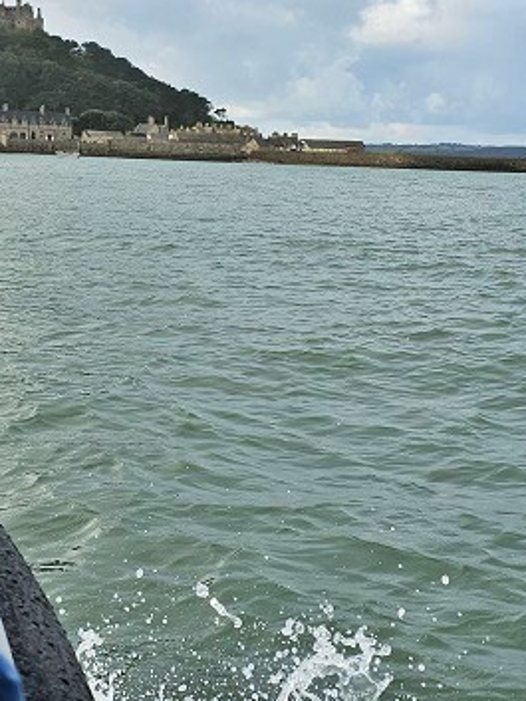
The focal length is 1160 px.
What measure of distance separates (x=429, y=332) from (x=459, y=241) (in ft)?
65.5

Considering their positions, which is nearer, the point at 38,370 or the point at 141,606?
the point at 141,606

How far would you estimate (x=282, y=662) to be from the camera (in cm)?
573

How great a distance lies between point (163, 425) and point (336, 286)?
39.7 feet

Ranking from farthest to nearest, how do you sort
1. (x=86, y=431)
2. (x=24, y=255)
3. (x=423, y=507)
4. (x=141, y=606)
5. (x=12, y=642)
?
(x=24, y=255) > (x=86, y=431) > (x=423, y=507) > (x=141, y=606) > (x=12, y=642)

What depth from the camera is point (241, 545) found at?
24.2 feet

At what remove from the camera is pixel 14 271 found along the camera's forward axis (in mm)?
25243

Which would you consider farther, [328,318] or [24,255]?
[24,255]

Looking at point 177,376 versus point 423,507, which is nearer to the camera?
point 423,507

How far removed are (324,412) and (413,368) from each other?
262cm

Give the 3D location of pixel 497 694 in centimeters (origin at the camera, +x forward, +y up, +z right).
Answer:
(545, -165, 112)

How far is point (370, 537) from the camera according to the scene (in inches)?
295

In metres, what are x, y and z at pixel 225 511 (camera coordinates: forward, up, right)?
(8.08, -1.13, -0.27)

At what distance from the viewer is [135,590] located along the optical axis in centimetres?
676

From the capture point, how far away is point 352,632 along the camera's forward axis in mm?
6063

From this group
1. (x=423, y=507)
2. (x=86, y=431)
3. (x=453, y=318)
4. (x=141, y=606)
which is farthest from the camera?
(x=453, y=318)

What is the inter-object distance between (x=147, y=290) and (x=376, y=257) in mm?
8502

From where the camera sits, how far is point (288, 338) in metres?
15.8

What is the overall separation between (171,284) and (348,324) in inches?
249

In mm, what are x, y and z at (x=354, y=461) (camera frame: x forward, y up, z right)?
(9414, -911, 747)

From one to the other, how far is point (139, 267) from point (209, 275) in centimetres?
233

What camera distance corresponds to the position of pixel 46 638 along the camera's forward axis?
3214mm

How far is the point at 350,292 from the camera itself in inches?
839
